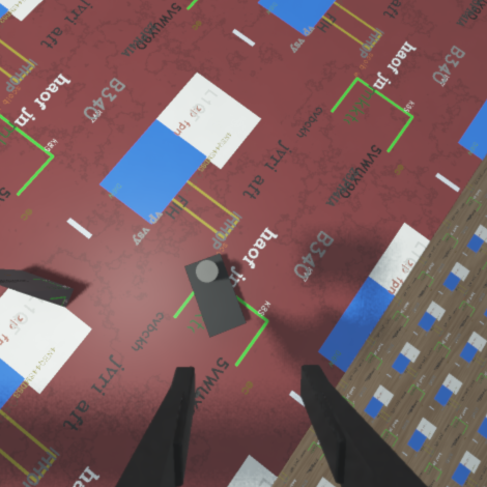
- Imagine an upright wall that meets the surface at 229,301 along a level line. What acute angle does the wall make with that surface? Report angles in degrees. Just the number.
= 90
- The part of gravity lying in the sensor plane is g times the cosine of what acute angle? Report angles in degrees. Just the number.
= 80
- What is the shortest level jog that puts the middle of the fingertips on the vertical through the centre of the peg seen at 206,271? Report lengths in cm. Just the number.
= 5
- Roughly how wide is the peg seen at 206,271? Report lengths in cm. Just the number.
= 2
